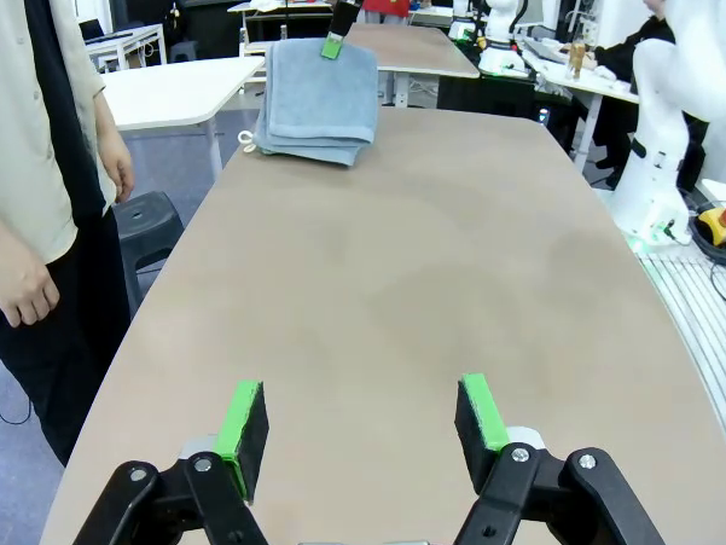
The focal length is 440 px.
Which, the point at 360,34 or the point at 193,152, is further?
the point at 193,152

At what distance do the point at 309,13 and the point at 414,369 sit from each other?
3.845m

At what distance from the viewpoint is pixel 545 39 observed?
2.443 metres

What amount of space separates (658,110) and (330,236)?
0.658m

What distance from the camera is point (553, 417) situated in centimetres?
33.7

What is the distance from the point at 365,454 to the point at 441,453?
0.059 meters

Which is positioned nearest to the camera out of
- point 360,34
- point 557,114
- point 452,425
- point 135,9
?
point 452,425

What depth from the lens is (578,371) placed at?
1.228 ft

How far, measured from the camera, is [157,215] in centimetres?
139.2

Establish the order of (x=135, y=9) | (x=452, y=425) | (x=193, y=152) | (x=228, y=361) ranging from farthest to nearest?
(x=135, y=9), (x=193, y=152), (x=228, y=361), (x=452, y=425)

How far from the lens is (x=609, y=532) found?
7.3 cm

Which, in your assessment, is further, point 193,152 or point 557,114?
point 193,152

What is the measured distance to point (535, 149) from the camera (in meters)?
0.759

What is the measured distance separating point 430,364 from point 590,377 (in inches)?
6.12

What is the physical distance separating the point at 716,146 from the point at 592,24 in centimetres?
137.2

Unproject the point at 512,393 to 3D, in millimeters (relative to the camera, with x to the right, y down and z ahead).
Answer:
(131, 105, 358)

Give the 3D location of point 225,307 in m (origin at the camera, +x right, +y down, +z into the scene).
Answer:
(-0.139, 0.035, 0.428)

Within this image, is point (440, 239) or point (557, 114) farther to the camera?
point (557, 114)

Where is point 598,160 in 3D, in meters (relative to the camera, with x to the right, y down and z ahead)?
(1.557, -0.745, 2.552)

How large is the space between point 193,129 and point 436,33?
184.2 cm

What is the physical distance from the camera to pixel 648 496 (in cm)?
27.1

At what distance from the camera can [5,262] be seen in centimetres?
37.2

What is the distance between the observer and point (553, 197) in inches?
24.41
